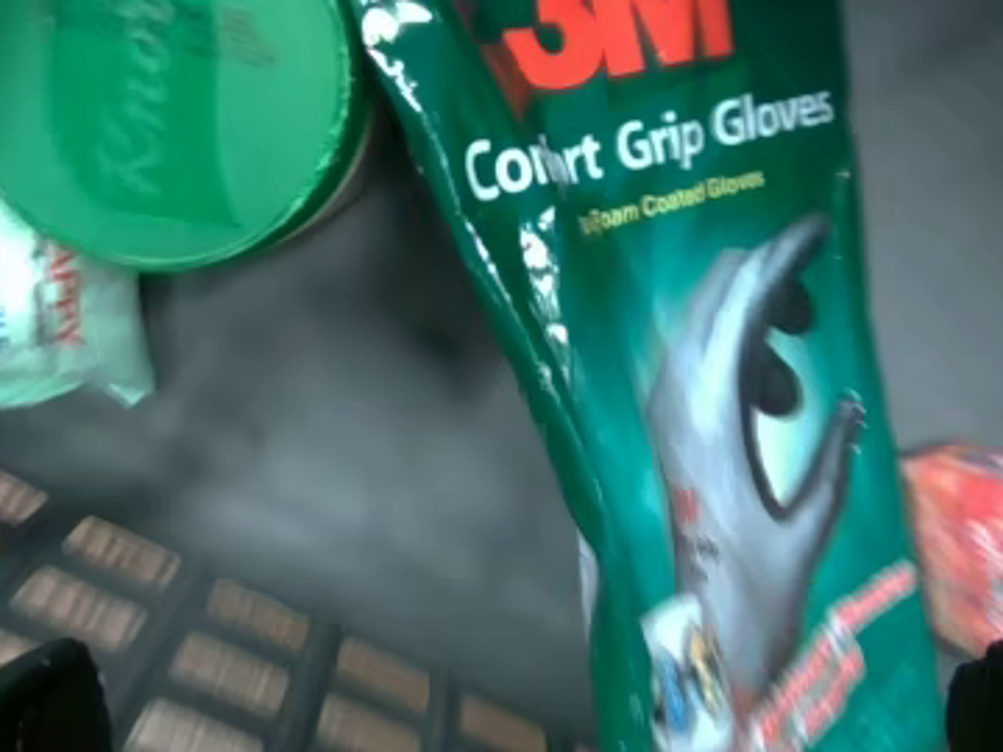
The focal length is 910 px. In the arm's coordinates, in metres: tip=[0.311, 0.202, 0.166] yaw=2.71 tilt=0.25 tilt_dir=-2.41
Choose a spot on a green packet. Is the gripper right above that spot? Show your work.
Green packet: at (592, 4)
Spot straight below the gripper: (483, 368)
Gap right in the image ≈ 0.019 m
Gap up in the image ≈ 0.084 m
Image right, in the arm's axes = (cos(yaw), sin(yaw)) = (cos(2.71), sin(2.71)) = (-0.908, 0.418)
Image up, in the arm's axes = (-sin(yaw), cos(yaw)) = (-0.418, -0.908)
Move = gap right * image right + gap up * image up = 0.019 * (-0.908, 0.418) + 0.084 * (-0.418, -0.908) = (-0.052, -0.068) m
Goal = tip + move = (0.311, 0.202) + (-0.052, -0.068) = (0.259, 0.134) m
Distance to move = sqrt((-0.052)^2 + (-0.068)^2) = 0.086 m
Lined up (within 0.02 m)? 0.086 >= 0.02, so no
